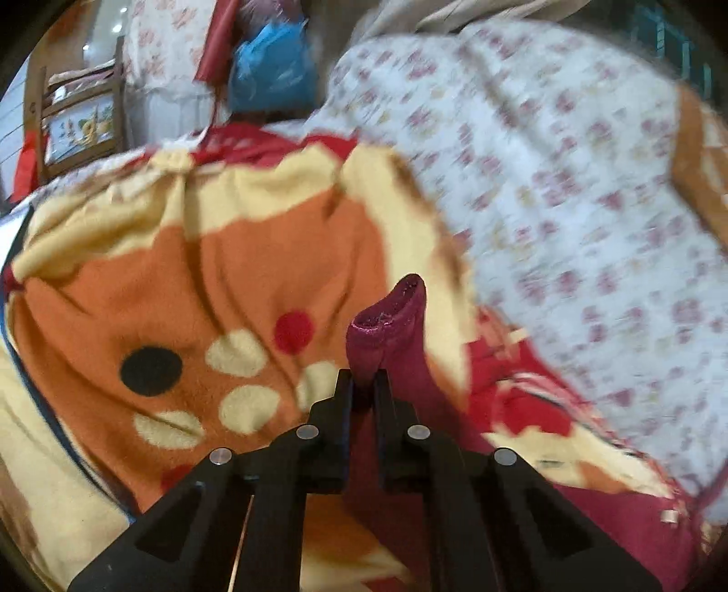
* **point (296, 237) z distance from camera:** 18.3cm
* **depth of point (376, 263):** 21.6cm
* **point (133, 283) vs point (382, 73) closest:** point (133, 283)
* **depth reading for point (322, 68):** 47.8cm
